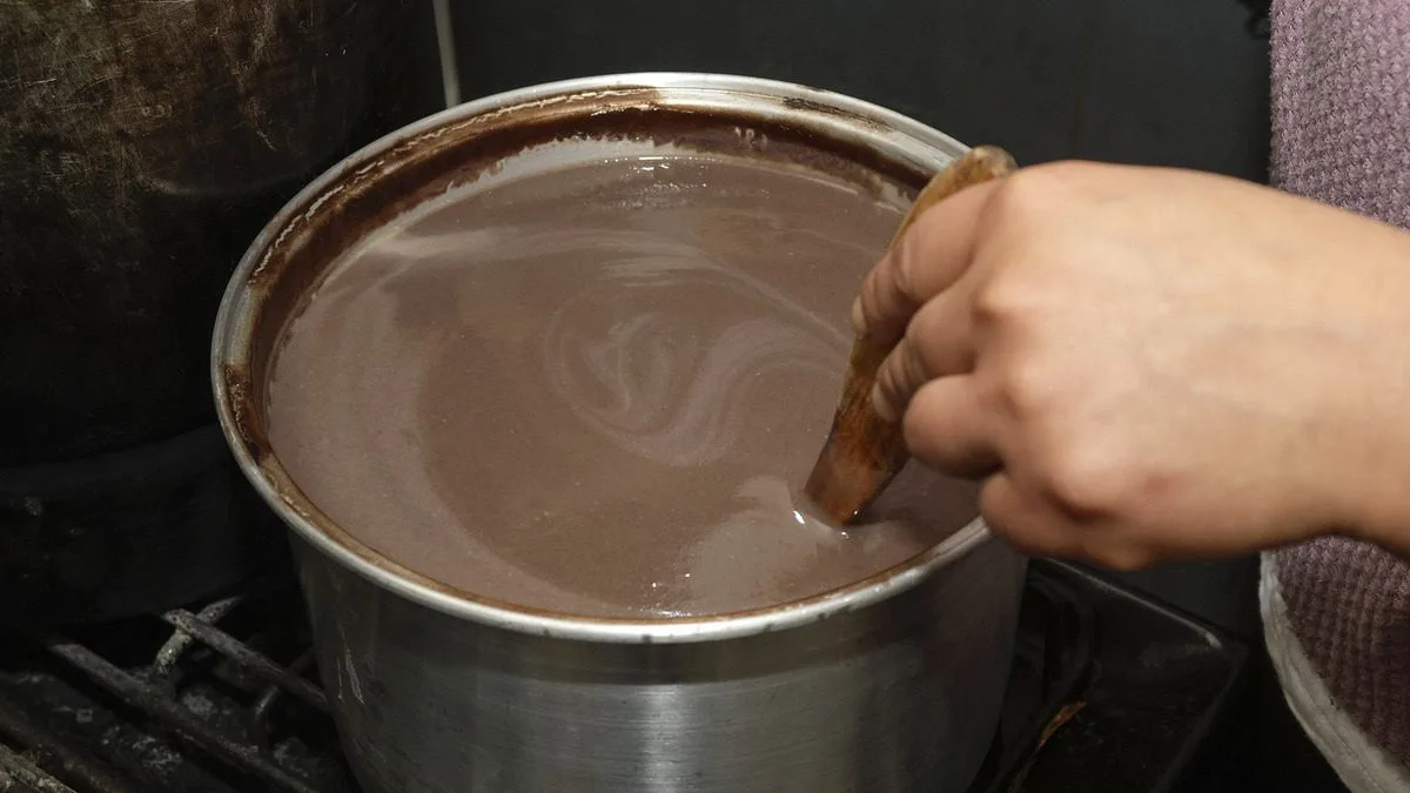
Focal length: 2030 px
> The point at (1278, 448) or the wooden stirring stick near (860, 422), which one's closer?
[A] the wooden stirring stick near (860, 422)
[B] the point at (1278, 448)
[B] the point at (1278, 448)
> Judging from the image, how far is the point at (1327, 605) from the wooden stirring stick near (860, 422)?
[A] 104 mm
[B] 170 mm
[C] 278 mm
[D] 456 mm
[B] 170 mm
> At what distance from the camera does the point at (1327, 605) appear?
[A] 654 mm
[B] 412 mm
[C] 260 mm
[A] 654 mm
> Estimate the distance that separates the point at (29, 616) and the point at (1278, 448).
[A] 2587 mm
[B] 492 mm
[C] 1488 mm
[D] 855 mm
[B] 492 mm
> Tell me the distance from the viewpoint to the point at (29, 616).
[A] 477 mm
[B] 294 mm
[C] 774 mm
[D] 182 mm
[C] 774 mm
